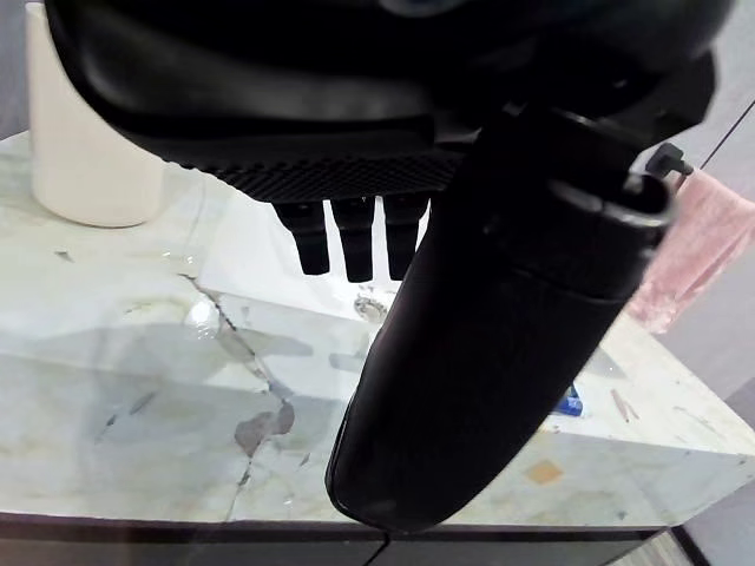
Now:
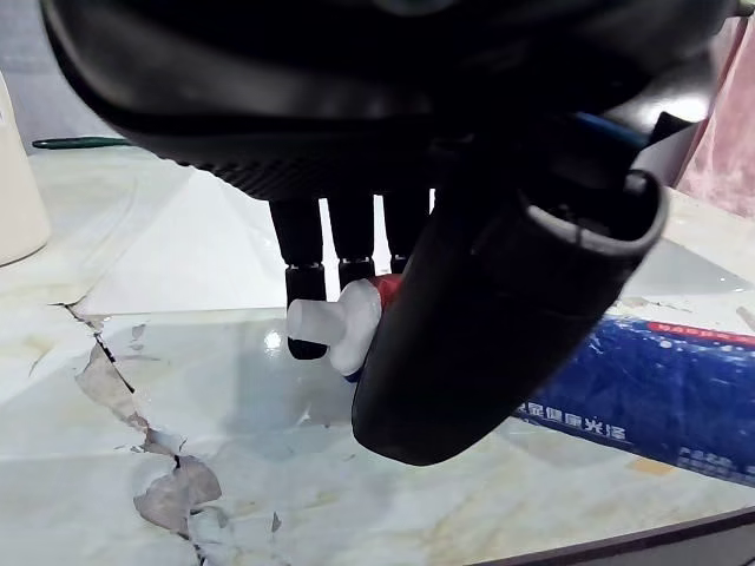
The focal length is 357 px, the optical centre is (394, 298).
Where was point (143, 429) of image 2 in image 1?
[265, 380]
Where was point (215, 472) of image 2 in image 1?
[295, 416]
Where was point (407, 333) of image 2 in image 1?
on the gripper
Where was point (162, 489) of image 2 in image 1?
[260, 420]
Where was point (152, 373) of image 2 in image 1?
[262, 344]
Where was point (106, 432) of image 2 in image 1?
[244, 377]
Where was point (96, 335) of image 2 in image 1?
[217, 306]
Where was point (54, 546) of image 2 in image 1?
[161, 445]
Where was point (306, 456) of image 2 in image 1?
hidden
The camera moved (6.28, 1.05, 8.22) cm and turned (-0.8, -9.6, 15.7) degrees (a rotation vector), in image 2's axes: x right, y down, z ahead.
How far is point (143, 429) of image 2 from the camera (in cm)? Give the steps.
Same point in image 1: (265, 380)
Lens distortion: small
Without the rotation = (265, 380) rotated by (0.8, 9.6, -15.7) degrees = (354, 394)
Disparity in x = 354 - 143 = 211 px
Pixels from centre = 354 - 394 = -40 px
Depth = (focal length * move right - pixels from centre * move ahead) / disparity = (357 * 6.28 - (-40) * 8.22) / 211 = (2241.96 - (-328.8)) / 211 = 2570.76 / 211 = 12.2 cm
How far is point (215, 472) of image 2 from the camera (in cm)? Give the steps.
Same point in image 1: (295, 416)
Lens distortion: small
Without the rotation = (295, 416) rotated by (0.8, 9.6, -15.7) degrees = (390, 422)
Disparity in x = 390 - 215 = 175 px
Pixels from centre = 390 - 394 = -4 px
Depth = (focal length * move right - pixels from centre * move ahead) / disparity = (357 * 6.28 - (-4) * 8.22) / 175 = (2241.96 - (-32.88)) / 175 = 2274.84 / 175 = 13.0 cm
